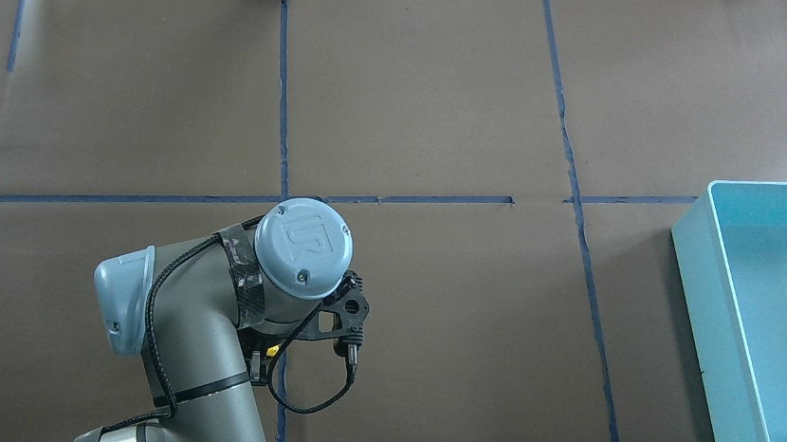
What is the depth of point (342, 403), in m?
0.794
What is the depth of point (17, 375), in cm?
81.5
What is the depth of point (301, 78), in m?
0.972
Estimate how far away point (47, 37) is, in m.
0.983
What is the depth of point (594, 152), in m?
0.931
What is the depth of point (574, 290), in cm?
85.4
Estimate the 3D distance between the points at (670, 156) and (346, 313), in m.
0.585
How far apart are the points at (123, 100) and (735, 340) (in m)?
0.834
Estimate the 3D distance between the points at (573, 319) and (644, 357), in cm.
9.5
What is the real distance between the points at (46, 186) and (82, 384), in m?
0.281
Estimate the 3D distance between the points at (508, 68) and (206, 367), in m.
0.727
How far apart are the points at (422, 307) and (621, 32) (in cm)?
54.8
